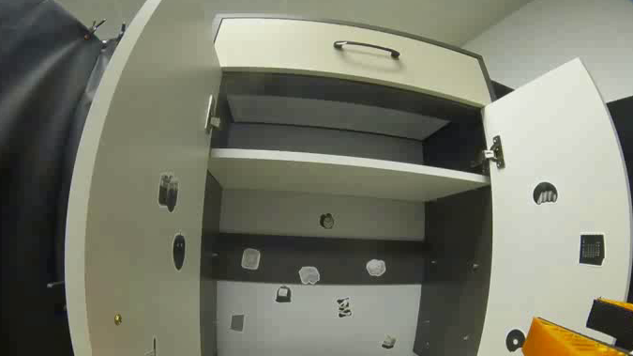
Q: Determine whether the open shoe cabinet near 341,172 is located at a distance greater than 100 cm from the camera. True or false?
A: false
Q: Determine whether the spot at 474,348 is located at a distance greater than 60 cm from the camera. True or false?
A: false
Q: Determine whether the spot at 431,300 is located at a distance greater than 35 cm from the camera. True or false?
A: true
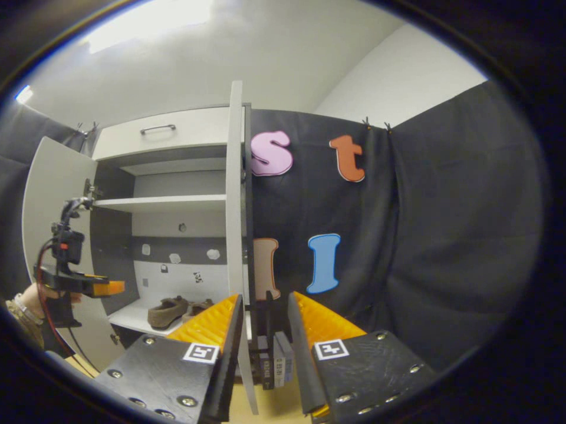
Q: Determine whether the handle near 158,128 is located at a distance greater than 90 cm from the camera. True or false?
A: false
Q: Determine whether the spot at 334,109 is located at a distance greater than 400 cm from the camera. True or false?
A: false
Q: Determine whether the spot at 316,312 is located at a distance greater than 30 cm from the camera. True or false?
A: false
